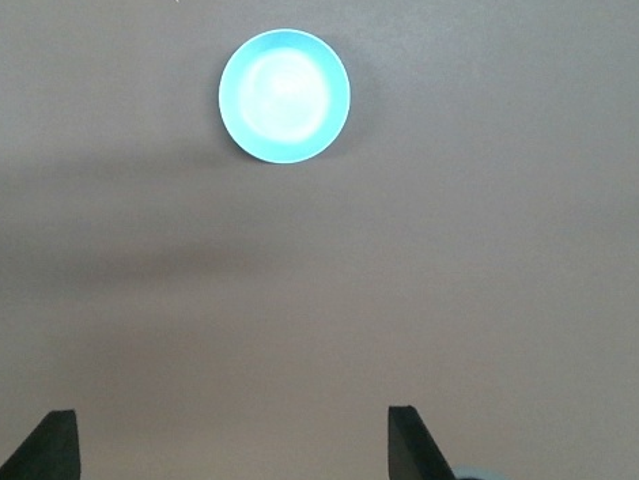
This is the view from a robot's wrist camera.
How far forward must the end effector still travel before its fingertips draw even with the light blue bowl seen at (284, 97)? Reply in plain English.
36.9 cm from the fingertips.

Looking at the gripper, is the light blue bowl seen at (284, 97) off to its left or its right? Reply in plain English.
Going by the photo, right.

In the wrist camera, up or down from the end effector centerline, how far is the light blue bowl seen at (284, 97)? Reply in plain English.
Target offset 14.3 cm up.

